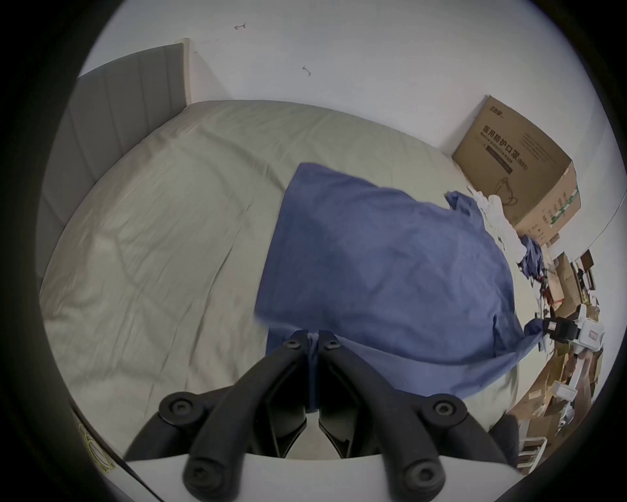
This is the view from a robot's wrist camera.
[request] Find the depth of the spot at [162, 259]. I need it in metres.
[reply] Approximately 0.215 m
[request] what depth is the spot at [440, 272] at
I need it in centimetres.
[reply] Approximately 30.7 cm
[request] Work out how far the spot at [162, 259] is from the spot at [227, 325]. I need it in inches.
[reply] Approximately 5.6 in
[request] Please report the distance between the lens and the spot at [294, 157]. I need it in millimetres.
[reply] Approximately 394 mm
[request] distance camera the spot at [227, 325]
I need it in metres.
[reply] Approximately 0.196 m
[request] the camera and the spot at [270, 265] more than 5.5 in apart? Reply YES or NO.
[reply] YES
